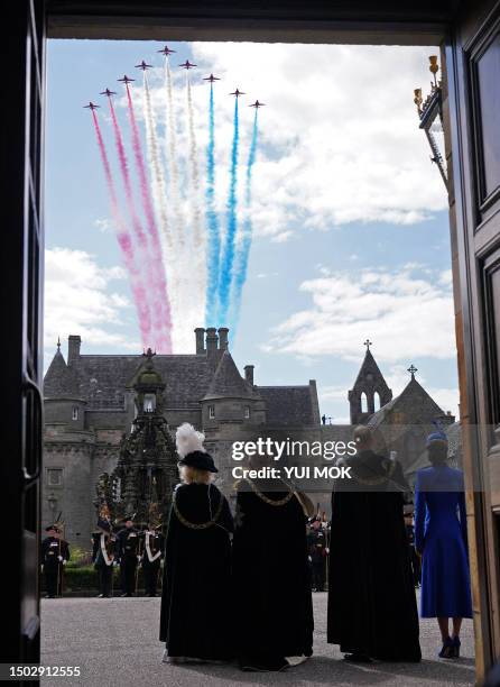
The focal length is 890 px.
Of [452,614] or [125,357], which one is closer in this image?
[452,614]

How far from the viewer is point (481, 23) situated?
15.1 feet

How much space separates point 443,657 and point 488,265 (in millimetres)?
4405

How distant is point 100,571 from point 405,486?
15597mm

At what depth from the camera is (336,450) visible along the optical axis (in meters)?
56.6

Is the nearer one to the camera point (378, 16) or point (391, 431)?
point (378, 16)

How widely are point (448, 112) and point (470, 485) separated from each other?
2.20 m

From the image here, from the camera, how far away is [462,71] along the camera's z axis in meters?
4.90

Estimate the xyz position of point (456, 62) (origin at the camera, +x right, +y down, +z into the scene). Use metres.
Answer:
(1.17, -1.59, 5.02)

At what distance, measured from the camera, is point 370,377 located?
7012 cm

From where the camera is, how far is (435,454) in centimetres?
812

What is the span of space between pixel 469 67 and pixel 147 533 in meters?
18.7

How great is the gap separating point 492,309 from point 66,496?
57.3 metres

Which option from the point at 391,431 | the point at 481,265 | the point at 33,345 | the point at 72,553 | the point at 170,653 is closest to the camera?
the point at 33,345

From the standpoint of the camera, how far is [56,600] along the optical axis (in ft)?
65.7

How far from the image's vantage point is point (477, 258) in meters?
4.67

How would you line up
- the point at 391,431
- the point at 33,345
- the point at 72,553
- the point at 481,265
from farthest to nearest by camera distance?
the point at 391,431 > the point at 72,553 > the point at 481,265 > the point at 33,345

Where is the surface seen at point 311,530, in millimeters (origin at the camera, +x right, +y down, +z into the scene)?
(1707, 5214, 24828)

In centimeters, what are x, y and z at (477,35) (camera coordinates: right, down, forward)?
(119, -161, 466)

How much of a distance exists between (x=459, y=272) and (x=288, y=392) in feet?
200

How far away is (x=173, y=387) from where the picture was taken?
63.1 m

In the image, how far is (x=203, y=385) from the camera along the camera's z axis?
206 feet

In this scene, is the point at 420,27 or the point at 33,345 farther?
the point at 420,27
